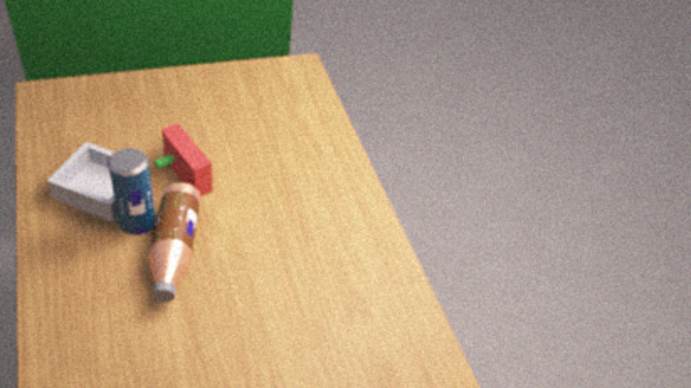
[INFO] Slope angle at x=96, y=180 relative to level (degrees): 0
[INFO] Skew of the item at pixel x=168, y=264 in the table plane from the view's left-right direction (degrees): 88
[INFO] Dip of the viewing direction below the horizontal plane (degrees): 46
